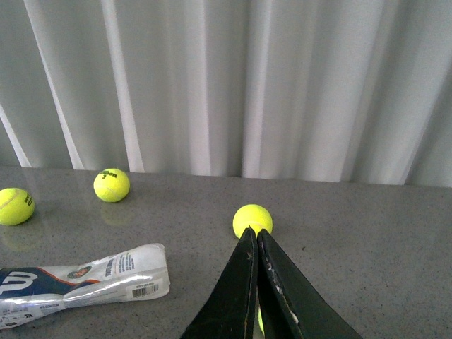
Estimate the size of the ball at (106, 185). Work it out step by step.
True size ≈ 6.8 cm
Edges: (93, 185), (129, 185)
Apparent size = 129 - 93 = 36 px
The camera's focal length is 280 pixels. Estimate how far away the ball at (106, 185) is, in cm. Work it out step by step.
Depth = focal length × true size / apparent size = 280 × 6.8 / 36 = 52.9 cm
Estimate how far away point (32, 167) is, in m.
0.699
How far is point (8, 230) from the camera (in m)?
0.503
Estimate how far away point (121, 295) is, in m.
0.362
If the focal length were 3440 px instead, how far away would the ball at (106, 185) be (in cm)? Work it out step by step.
Depth = focal length × true size / apparent size = 3440 × 6.8 / 36 = 649.8 cm
